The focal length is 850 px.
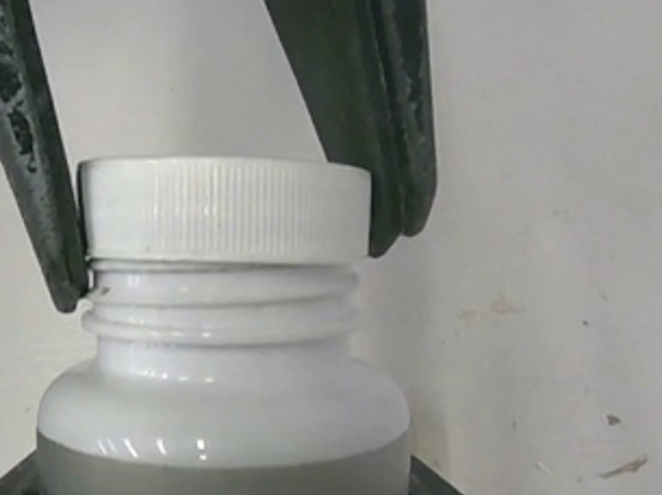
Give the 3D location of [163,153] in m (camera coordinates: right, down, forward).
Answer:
(-0.069, -0.038, 0.349)

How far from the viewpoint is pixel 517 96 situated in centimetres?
34.5

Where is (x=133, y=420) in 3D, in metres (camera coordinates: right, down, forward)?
(-0.022, 0.019, 0.092)

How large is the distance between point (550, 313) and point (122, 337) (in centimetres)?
23.2

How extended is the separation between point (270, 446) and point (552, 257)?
0.240 metres

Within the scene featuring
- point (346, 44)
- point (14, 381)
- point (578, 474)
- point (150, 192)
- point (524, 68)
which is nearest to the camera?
point (150, 192)

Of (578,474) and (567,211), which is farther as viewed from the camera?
(567,211)

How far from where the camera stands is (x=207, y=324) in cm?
9.3

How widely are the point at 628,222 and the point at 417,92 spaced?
0.748 feet

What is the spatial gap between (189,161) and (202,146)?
26.1cm

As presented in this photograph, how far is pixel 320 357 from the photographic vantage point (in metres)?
0.099

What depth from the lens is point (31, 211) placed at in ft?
0.324

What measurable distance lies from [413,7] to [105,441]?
0.064 metres

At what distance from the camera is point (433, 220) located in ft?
1.067

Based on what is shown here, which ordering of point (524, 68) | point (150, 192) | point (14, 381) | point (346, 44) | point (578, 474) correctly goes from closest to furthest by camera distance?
point (150, 192) < point (346, 44) < point (578, 474) < point (14, 381) < point (524, 68)

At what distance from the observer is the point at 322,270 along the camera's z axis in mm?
99

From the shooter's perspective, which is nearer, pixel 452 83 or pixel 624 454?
pixel 624 454

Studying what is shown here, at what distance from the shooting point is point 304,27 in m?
0.129

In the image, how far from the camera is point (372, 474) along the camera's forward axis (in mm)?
98

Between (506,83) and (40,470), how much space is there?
283 millimetres

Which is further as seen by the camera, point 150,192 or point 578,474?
point 578,474

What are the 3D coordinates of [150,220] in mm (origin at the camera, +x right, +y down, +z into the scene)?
(-20, -3, 93)

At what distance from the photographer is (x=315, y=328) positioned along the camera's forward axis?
0.097 meters
